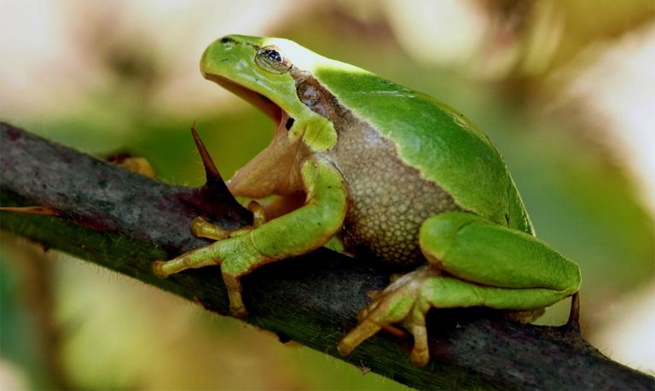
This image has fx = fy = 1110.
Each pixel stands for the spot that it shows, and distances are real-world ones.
[INFO] the spot at (340, 154) ↔ the spot at (298, 288) distance: 1.9 centimetres.
[INFO] the tree frog at (375, 192) observed depth: 10.7 centimetres.
[INFO] further back: the spot at (340, 154) or the spot at (633, 69): The spot at (633, 69).
[INFO] larger camera distance the spot at (298, 288) or the spot at (553, 86): The spot at (553, 86).
[INFO] estimated 3D distance, the spot at (633, 69) to the tree frog at (375, 192): 6.0 centimetres.
